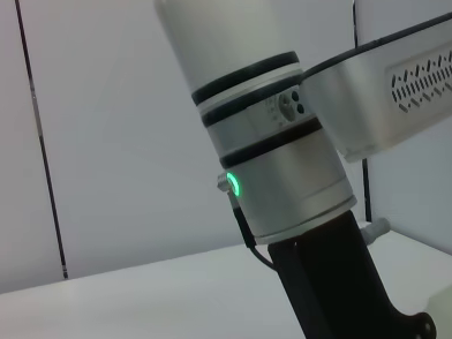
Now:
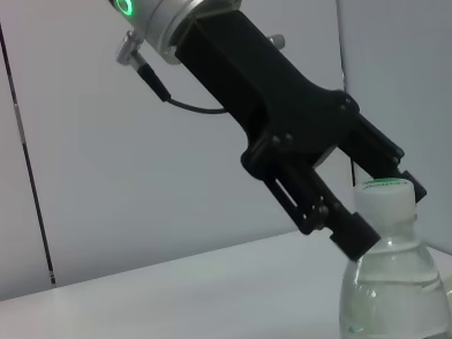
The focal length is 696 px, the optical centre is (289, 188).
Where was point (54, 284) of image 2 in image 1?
[66, 276]
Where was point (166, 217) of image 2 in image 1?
[179, 213]
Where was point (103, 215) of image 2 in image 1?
[116, 209]
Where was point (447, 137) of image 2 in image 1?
out of view
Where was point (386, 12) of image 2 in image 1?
[404, 14]
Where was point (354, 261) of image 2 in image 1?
moved
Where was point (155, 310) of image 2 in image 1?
[165, 304]
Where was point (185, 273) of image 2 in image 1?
[195, 270]
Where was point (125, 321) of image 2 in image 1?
[135, 314]
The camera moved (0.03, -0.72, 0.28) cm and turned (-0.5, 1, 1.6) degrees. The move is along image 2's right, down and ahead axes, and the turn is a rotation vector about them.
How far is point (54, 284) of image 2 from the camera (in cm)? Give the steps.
Same point in image 1: (66, 276)
Lens distortion: small
With the camera's turn undone = (66, 276) rotated by (0.5, -1, -1.6) degrees = (55, 277)
Disparity in y = 277 - 284 = -7 px, too small to triangulate
Estimated depth ≈ 85.8 cm
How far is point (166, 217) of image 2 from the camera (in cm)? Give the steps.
Same point in image 1: (179, 213)
Lens distortion: small
With the camera's turn undone = (179, 213) rotated by (0.5, -1, -1.6) degrees = (167, 210)
Disparity in y = 210 - 217 = -7 px, too small to triangulate
Estimated depth ≈ 88.8 cm
